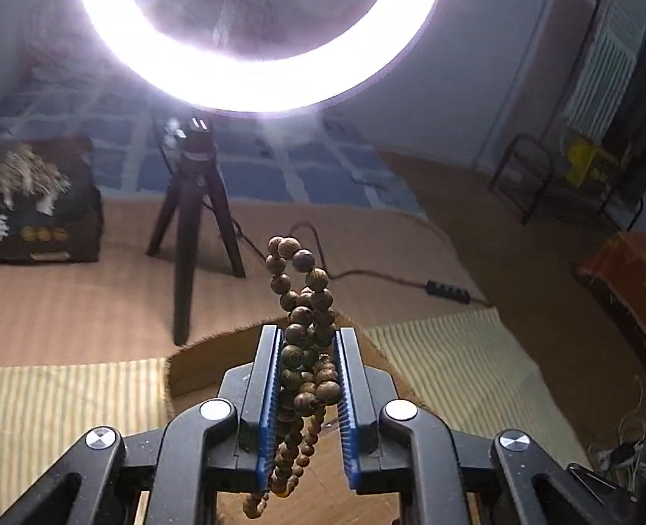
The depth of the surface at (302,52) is 22.6 cm.
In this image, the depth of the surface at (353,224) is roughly 59.2 cm.
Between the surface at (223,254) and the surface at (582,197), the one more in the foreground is the surface at (223,254).
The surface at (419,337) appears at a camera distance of 43.5 cm.
